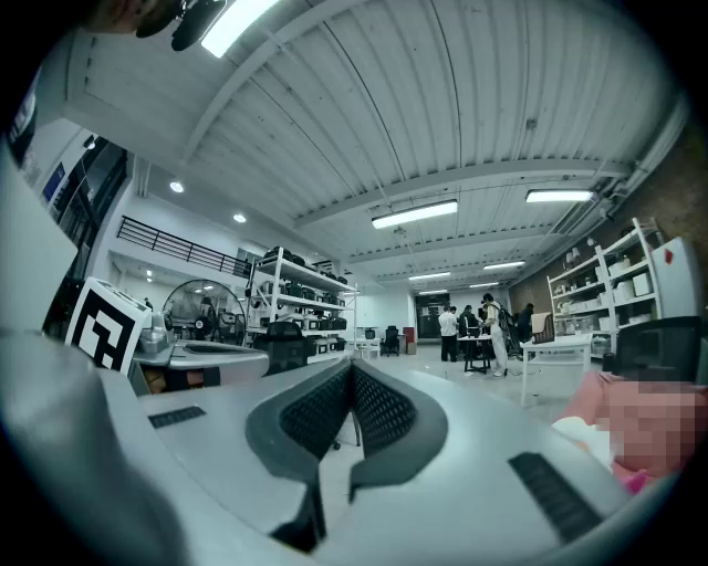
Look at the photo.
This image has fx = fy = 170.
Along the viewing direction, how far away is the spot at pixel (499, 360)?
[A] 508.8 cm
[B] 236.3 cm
[B]
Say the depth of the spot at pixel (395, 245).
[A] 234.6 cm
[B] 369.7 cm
[B]
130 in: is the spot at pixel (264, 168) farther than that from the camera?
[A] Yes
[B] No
[B]
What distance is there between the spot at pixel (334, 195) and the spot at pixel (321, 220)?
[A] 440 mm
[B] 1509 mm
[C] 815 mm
[A]
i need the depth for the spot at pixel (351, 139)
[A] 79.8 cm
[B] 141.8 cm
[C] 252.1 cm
[B]
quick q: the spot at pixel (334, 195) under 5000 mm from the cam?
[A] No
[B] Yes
[B]
